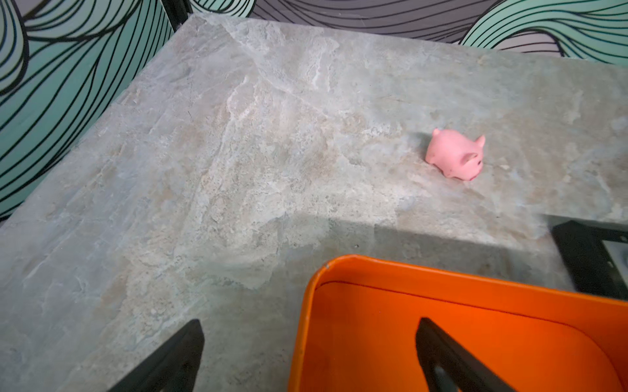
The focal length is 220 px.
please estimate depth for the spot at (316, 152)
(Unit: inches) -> Approx. 7.9 in
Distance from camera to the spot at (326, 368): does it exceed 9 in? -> No
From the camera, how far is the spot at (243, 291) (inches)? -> Approx. 5.6 in
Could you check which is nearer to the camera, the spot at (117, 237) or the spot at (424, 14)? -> The spot at (117, 237)
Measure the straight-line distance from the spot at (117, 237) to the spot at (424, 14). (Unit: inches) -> Approx. 17.7 in
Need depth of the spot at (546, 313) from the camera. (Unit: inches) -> Approx. 5.1 in
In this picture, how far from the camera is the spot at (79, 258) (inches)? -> Approx. 5.8 in
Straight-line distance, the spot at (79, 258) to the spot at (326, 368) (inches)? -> Approx. 6.8 in
